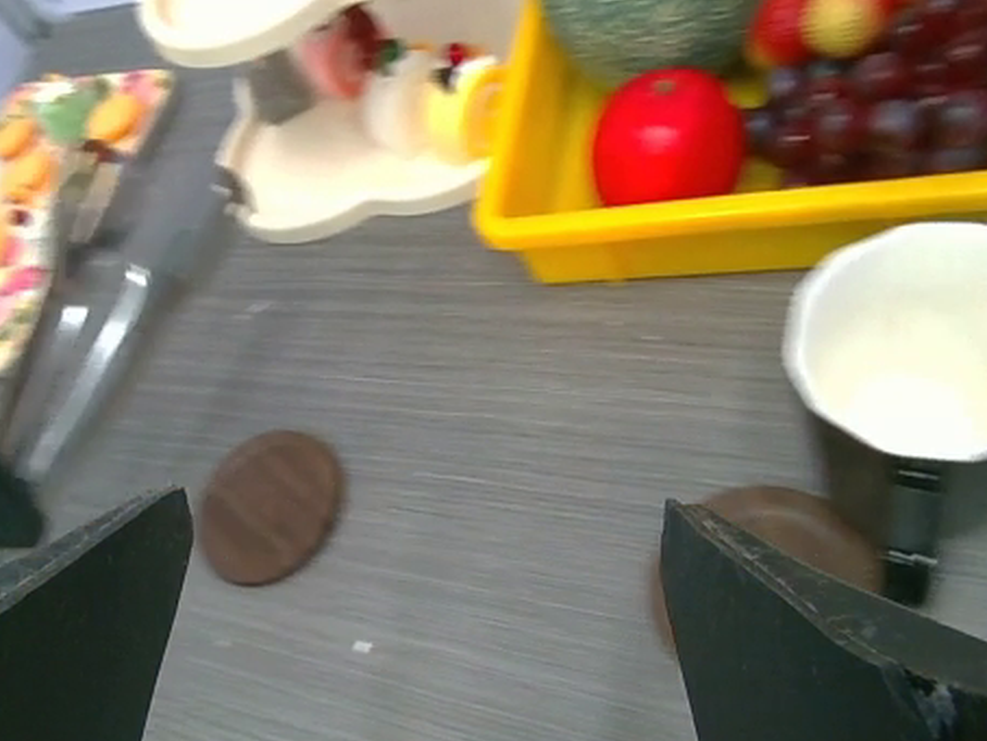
Q1. If a printed copy of the photo were rotated by 180 degrees once, where would the mug be, left or right?
A1. Left

Q2. Which edge of the photo, right or left, is the mug nearer to?
A2. Right

Q3. If the camera pans left, will the wooden coaster at (270, 503) drift toward the middle of the frame?
A3. Yes

